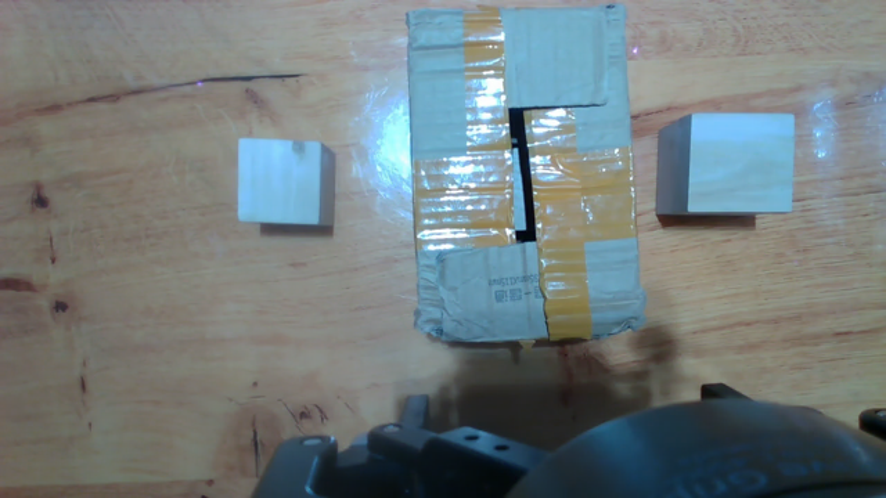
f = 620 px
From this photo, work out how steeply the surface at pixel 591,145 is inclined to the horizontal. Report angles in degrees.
approximately 1°
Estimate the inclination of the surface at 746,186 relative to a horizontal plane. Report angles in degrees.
approximately 4°
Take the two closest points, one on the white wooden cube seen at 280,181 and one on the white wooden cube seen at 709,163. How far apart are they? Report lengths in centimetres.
approximately 21.0 cm
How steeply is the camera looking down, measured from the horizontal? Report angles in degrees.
approximately 88°
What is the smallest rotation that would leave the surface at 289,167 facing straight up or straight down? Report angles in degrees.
approximately 2°
